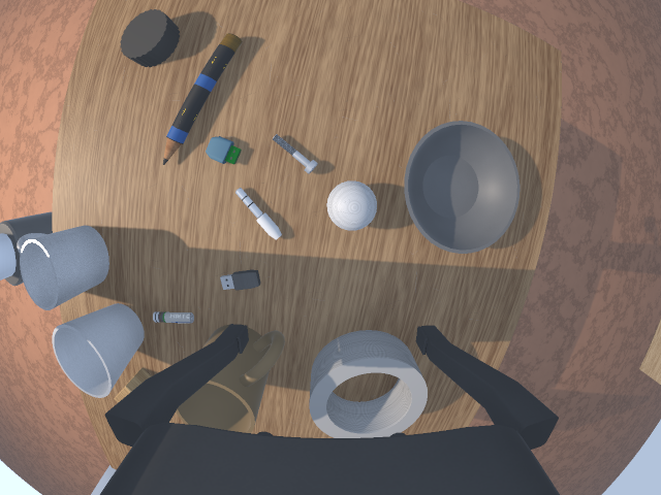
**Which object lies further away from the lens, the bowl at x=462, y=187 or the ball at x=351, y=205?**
the bowl

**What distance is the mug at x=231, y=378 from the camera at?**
0.189 meters

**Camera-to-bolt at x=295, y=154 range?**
0.225 meters

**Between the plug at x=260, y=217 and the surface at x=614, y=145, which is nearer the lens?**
the plug at x=260, y=217

